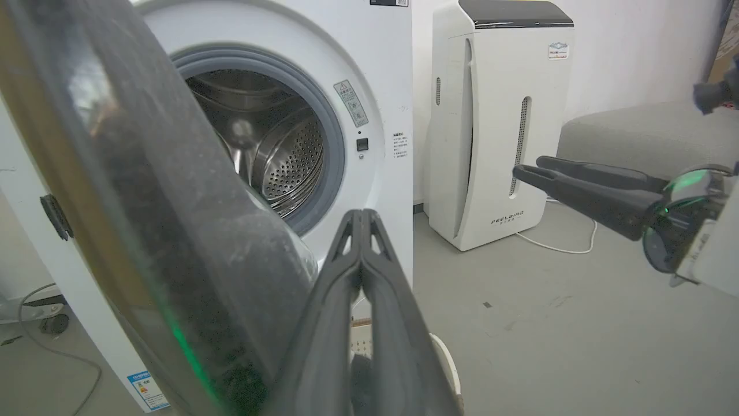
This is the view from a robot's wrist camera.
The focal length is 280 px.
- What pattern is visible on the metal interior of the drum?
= The metal interior is covered with a pattern of small round holes.
- Is the white FEELBIRD appliance at pixel 496,116 in excess of 1.5 m from the lens? True or false?
= false
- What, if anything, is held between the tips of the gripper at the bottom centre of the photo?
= Nothing is visibly held between the tips of that gripper.
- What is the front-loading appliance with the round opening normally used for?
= It is normally used for washing clothes and other laundry.
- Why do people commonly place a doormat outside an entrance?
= A doormat allows people to wipe dirt and moisture from their shoes before they enter.
